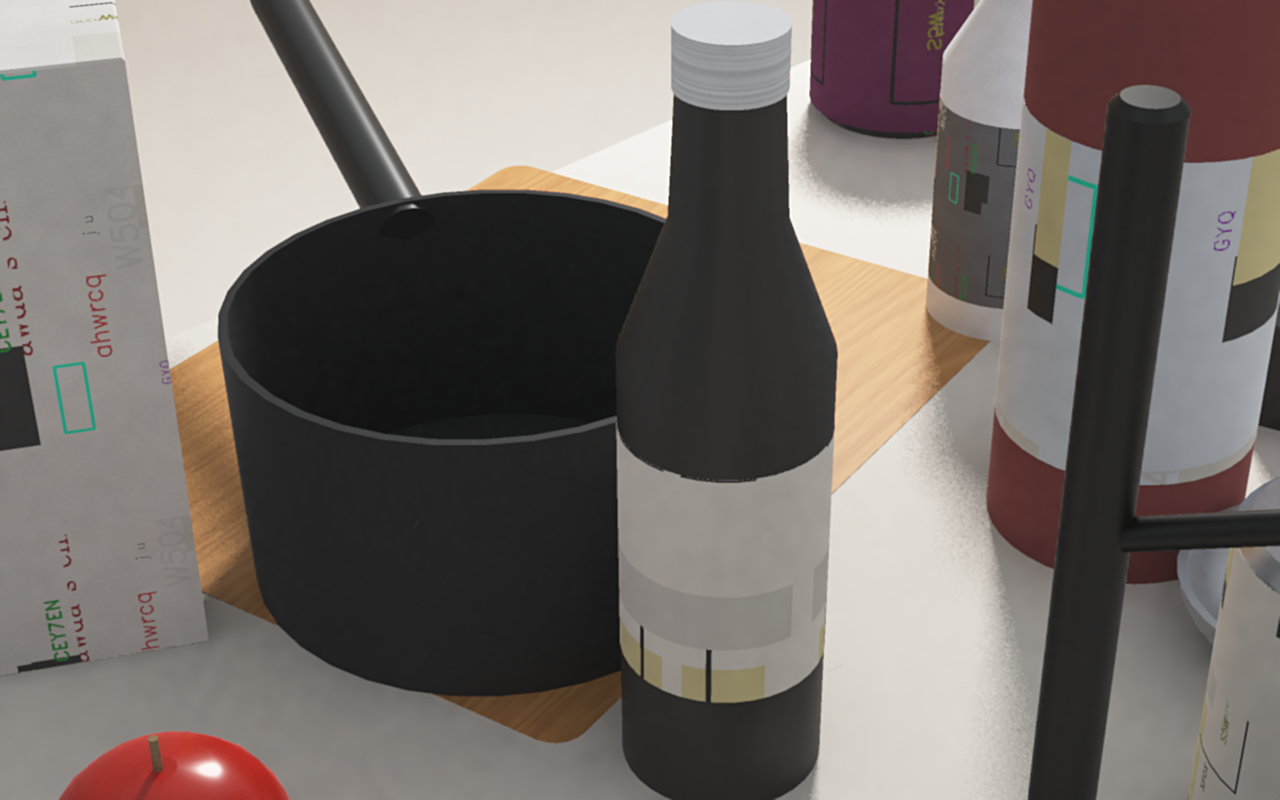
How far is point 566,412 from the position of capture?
792mm

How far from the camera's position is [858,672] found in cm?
67.0

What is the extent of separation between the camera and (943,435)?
789 mm

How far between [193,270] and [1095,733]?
6.182 feet

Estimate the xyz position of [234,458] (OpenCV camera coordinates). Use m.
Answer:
(-0.150, 0.022, 0.779)

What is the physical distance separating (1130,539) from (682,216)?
16.6 centimetres

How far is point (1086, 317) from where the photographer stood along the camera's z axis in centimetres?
39.8

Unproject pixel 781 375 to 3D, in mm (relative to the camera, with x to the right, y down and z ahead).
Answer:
(37, -6, 546)

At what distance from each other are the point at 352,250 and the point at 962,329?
0.26 m

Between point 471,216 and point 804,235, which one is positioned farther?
point 804,235

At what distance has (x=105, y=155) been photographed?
0.59 meters

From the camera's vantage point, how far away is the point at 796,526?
0.57 meters

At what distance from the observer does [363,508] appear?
2.064ft

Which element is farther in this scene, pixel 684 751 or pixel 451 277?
pixel 451 277

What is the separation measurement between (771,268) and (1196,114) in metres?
0.16

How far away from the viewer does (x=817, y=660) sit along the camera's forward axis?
0.61m

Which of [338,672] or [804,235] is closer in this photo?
[338,672]

